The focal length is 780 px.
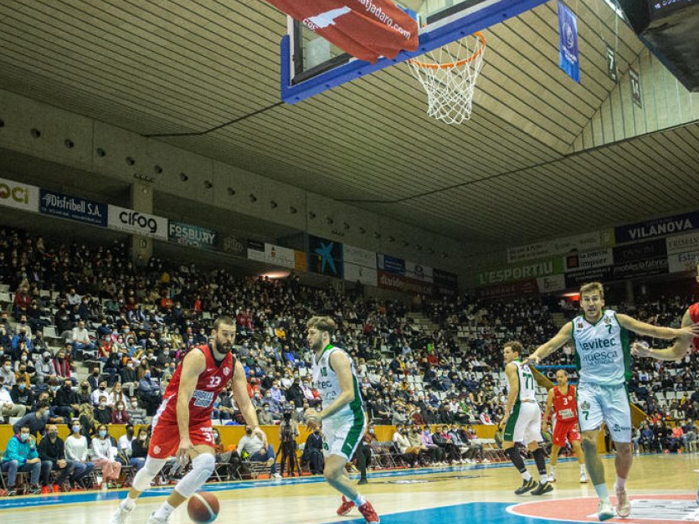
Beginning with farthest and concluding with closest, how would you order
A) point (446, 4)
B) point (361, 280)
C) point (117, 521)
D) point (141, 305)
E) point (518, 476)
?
point (361, 280) → point (141, 305) → point (518, 476) → point (446, 4) → point (117, 521)

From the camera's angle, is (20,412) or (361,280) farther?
(361,280)

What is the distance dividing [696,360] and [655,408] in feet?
13.7

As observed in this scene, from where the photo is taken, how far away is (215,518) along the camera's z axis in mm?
7253

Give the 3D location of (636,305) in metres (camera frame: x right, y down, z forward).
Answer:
(14.38, 2.16, 39.48)

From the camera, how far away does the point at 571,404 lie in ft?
40.0

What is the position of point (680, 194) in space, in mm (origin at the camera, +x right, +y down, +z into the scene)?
(13624, -2778, 32582)

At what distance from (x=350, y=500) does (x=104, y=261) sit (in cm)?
1784

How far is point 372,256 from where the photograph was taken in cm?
3398

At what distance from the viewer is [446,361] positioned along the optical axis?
31.5 metres

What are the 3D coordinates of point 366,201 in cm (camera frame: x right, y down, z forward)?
(69, -252, 3229)

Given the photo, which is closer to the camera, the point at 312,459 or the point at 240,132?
the point at 312,459

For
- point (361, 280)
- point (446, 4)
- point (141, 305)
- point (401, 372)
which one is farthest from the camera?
point (361, 280)

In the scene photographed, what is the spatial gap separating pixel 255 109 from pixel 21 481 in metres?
12.5

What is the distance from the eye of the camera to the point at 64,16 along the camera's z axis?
16793 millimetres

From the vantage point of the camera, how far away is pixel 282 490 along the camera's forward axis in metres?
12.2

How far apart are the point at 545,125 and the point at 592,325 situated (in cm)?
1782

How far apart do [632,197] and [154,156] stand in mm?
19347

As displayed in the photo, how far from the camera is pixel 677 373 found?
32.1 meters

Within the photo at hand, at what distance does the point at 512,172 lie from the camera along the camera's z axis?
28077 millimetres

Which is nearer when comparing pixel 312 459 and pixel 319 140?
pixel 312 459

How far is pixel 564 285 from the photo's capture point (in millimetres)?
38422

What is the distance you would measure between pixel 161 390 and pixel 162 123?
31.3 ft
